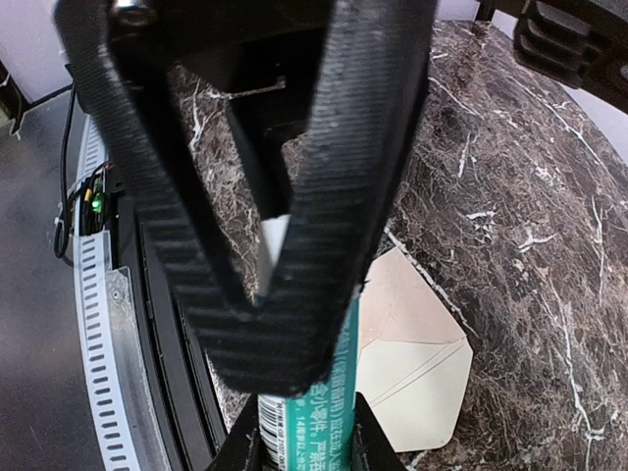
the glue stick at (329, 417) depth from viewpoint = 7 centimeters
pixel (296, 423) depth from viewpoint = 7 centimeters
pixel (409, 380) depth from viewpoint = 26 centimeters
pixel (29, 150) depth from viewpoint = 40 centimeters
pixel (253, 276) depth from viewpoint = 31 centimeters
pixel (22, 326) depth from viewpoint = 27 centimeters
